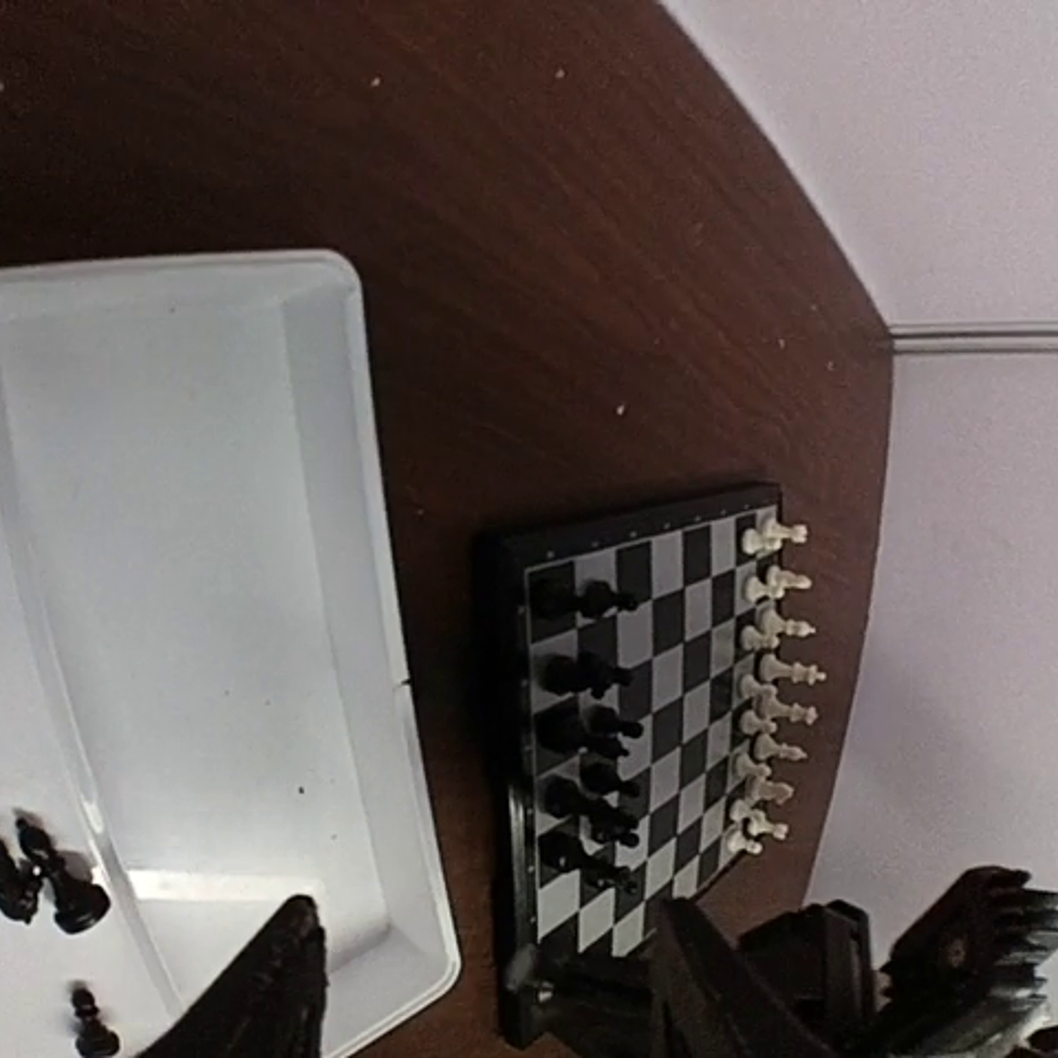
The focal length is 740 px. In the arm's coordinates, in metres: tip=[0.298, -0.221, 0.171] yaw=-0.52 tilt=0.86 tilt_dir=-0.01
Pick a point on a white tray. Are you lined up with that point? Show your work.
White tray: at (78, 574)
Spot straight below the gripper: (122, 709)
Error right in the picture ≈ -0.011 m
Error up in the picture ≈ 0.042 m
Picture right, in the arm's axes = (cos(yaw), sin(yaw)) = (cos(-0.52), sin(-0.52)) = (0.868, -0.497)
Picture up, in the arm's axes = (-sin(yaw), cos(yaw)) = (0.497, 0.868)
Move = error right × picture right + error up × picture up = -0.011 × (0.868, -0.497) + 0.042 × (0.497, 0.868) = (0.011, 0.042) m
Target = tip + move = (0.298, -0.221) + (0.011, 0.042) = (0.309, -0.179) m
Length of the move = √(0.011² + 0.042²) = 0.043 m
Lined up (within 0.02 m)? 0.043 ≥ 0.02, so no
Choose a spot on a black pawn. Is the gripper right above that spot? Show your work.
Black pawn: at (78, 898)
Spot straight below the gripper: (122, 709)
Error right in the picture ≈ -0.025 m
Error up in the picture ≈ -0.053 m
Picture right, in the arm's axes = (cos(yaw), sin(yaw)) = (cos(-0.52), sin(-0.52)) = (0.868, -0.497)
Picture up, in the arm's axes = (-sin(yaw), cos(yaw)) = (0.497, 0.868)
Move = error right × picture right + error up × picture up = -0.025 × (0.868, -0.497) + (-0.053) × (0.497, 0.868) = (-0.048, -0.034) m
Target = tip + move = (0.298, -0.221) + (-0.048, -0.034) = (0.250, -0.255) m
Length of the move = √((-0.048)² + (-0.034)²) = 0.059 m
Lined up (within 0.02 m)? 0.059 ≥ 0.02, so no
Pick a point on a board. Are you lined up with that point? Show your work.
Board: at (675, 556)
Spot straight below the gripper: (122, 709)
Error right in the picture ≈ 0.284 m
Error up in the picture ≈ 0.037 m
Picture right, in the arm's axes = (cos(yaw), sin(yaw)) = (cos(-0.52), sin(-0.52)) = (0.868, -0.497)
Picture up, in the arm's axes = (-sin(yaw), cos(yaw)) = (0.497, 0.868)
Move = error right × picture right + error up × picture up = 0.284 × (0.868, -0.497) + 0.037 × (0.497, 0.868) = (0.265, -0.109) m
Target = tip + move = (0.298, -0.221) + (0.265, -0.109) = (0.563, -0.330) m
Length of the move = √(0.265² + (-0.109)²) = 0.287 m
Lined up (within 0.02 m)? 0.287 ≥ 0.02, so no
